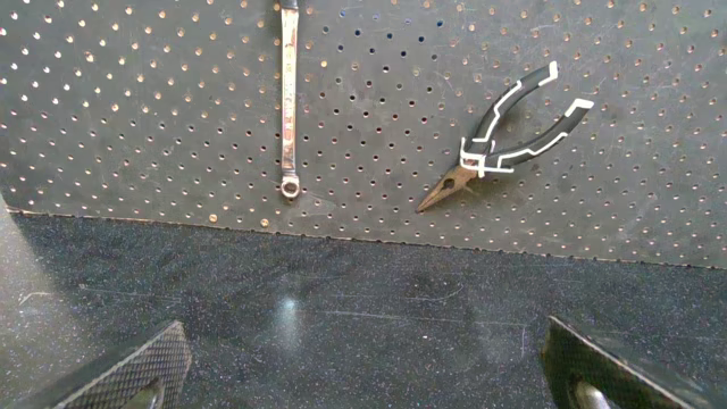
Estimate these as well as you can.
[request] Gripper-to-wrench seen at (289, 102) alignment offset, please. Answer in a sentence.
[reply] Move the gripper 7.3 cm to the left and 1.2 cm up.
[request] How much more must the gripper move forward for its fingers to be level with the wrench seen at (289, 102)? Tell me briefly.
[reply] About 24.5 cm along the axis.
